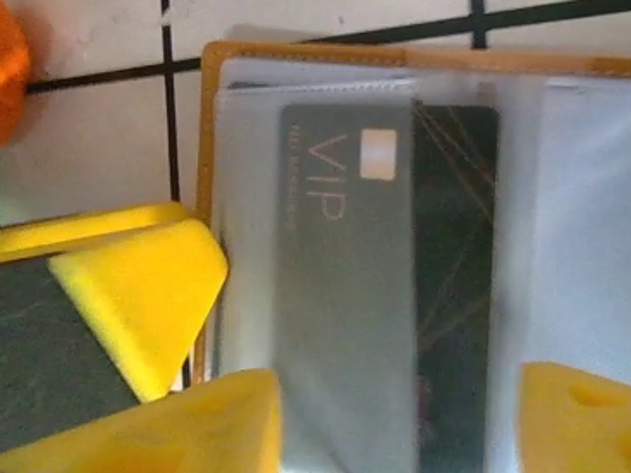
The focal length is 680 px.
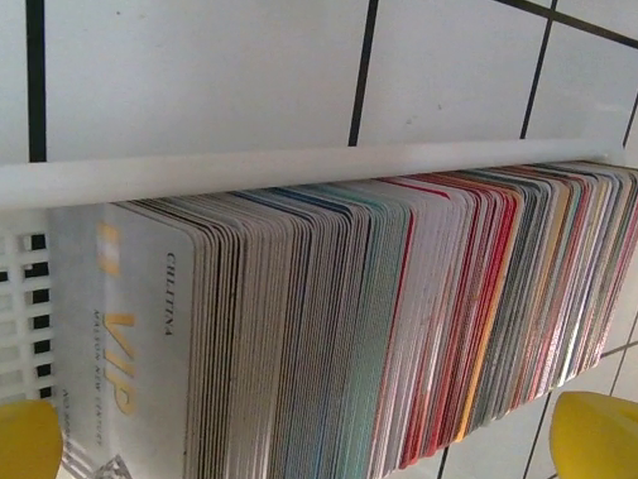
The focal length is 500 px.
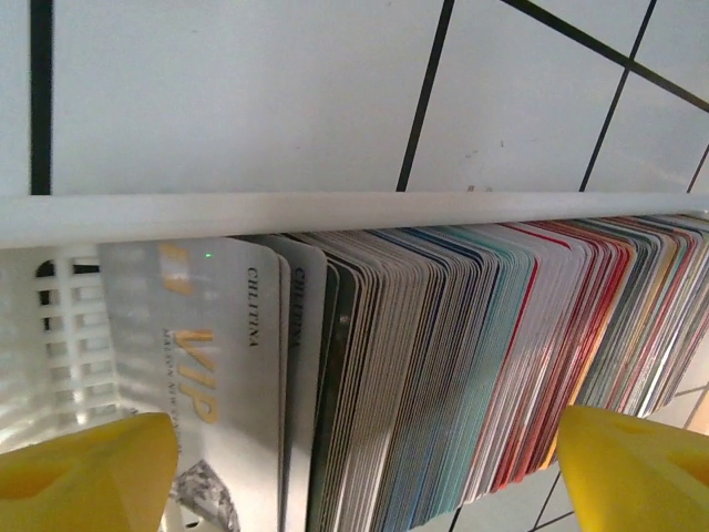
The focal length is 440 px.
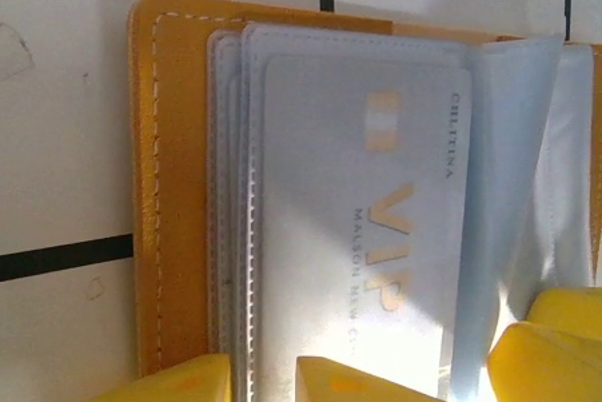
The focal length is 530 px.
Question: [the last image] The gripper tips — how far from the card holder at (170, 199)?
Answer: Approximately 37 millimetres

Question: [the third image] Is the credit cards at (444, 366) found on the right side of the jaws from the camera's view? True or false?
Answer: True

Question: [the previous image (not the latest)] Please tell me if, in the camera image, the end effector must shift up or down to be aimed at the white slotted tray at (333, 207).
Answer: Up

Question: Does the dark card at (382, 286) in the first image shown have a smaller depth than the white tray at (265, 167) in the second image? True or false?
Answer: False

